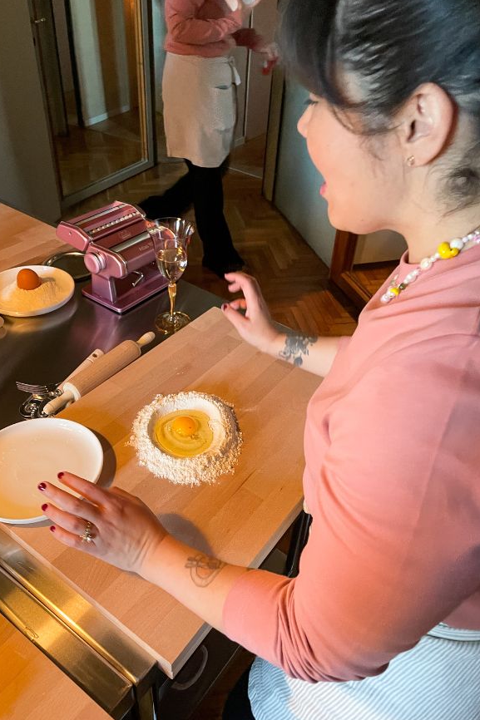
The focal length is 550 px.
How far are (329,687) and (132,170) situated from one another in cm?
383

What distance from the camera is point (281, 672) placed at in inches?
32.4

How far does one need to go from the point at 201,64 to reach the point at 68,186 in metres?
1.54

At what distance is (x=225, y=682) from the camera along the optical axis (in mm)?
1451

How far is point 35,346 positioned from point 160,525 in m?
0.59

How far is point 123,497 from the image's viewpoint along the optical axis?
2.30ft

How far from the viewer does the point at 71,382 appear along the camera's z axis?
98 cm

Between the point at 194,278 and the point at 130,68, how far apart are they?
184 cm

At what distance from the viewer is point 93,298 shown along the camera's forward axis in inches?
49.4

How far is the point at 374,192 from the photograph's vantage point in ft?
1.83

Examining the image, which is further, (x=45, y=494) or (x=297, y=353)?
(x=297, y=353)

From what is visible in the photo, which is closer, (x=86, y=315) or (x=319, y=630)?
(x=319, y=630)

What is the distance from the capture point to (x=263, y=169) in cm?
396

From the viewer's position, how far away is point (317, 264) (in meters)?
3.21

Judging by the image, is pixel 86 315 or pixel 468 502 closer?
pixel 468 502

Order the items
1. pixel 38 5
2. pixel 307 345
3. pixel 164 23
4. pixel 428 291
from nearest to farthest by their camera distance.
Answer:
pixel 428 291 → pixel 307 345 → pixel 38 5 → pixel 164 23

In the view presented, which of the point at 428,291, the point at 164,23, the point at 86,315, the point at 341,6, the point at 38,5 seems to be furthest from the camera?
the point at 164,23

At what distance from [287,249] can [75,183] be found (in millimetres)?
1496

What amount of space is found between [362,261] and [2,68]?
205cm

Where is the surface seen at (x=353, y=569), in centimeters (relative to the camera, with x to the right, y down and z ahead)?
(10, 18, 48)

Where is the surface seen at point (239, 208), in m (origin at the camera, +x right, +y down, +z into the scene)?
(-0.01, -1.04, 3.75)

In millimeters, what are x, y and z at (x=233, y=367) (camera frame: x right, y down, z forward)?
(-13, 13, 1050)

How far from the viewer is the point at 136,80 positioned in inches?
150
